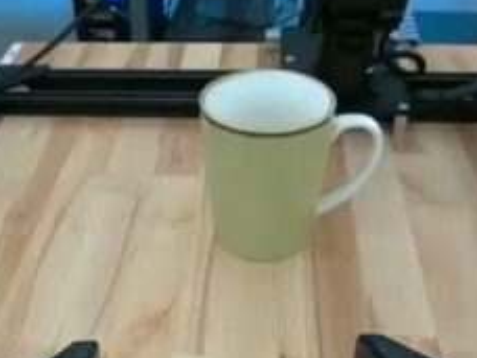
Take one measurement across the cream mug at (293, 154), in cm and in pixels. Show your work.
Actual size ≈ 13.3 cm
Endpoints: (287, 71), (301, 249)
Apparent size = √((301 - 287)² + (249 - 71)²) = 179 px
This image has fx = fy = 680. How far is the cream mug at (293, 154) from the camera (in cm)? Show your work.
Distance = focal length × actual size / apparent size = 680 × 13.3 / 179 = 50.5 cm
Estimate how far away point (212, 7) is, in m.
2.588
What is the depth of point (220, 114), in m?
0.491
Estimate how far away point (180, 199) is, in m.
0.595
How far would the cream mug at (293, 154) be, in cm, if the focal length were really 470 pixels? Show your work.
Distance = focal length × actual size / apparent size = 470 × 13.3 / 179 = 34.9 cm
